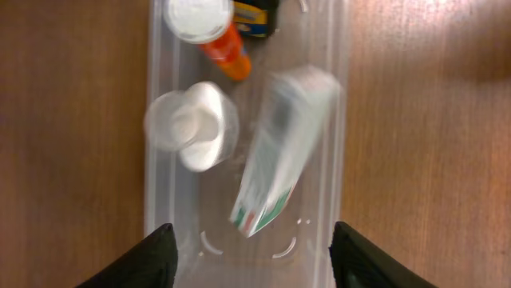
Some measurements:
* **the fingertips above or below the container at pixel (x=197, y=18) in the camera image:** below
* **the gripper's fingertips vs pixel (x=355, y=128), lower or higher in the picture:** lower
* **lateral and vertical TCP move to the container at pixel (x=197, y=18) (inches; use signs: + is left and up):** [1, 3]
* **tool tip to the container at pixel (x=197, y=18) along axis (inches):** 3
